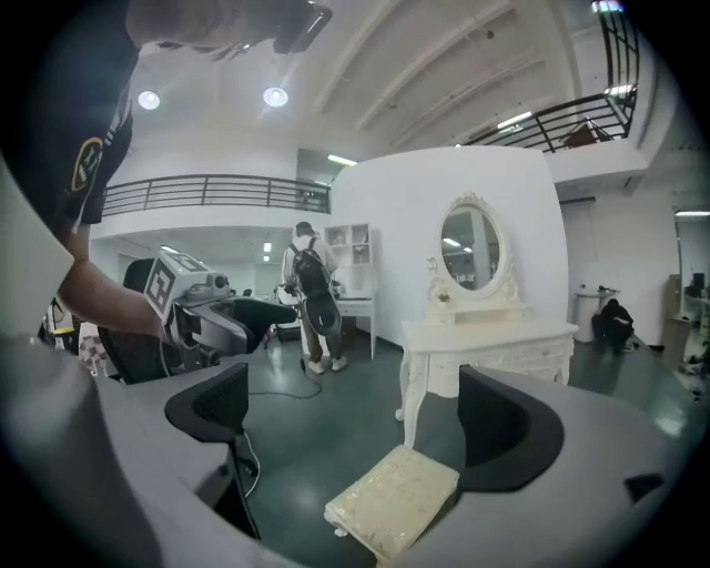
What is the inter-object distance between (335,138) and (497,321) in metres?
5.631

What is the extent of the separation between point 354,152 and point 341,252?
3.824 meters

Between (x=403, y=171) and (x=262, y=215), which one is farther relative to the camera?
(x=262, y=215)

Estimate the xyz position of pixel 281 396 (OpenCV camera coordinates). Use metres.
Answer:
(-0.693, 1.080, 1.354)

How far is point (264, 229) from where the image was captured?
3.362 m

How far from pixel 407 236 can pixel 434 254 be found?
1.277 metres

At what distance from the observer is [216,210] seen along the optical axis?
2783 mm

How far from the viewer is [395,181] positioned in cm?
230.1

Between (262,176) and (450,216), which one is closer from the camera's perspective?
(450,216)

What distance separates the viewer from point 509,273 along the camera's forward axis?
0.899 meters

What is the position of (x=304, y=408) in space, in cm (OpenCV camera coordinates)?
(-42.3, 107.6, 121.6)

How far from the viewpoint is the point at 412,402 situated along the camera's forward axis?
68.0cm

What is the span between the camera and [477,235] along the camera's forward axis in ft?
3.323

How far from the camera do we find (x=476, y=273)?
1057 mm

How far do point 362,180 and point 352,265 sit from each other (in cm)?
181.4

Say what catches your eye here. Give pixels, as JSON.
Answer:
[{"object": "stool", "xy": [394, 500]}, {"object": "backpack", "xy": [311, 298]}]

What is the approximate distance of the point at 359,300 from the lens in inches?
92.78

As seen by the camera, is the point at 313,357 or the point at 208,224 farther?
the point at 208,224
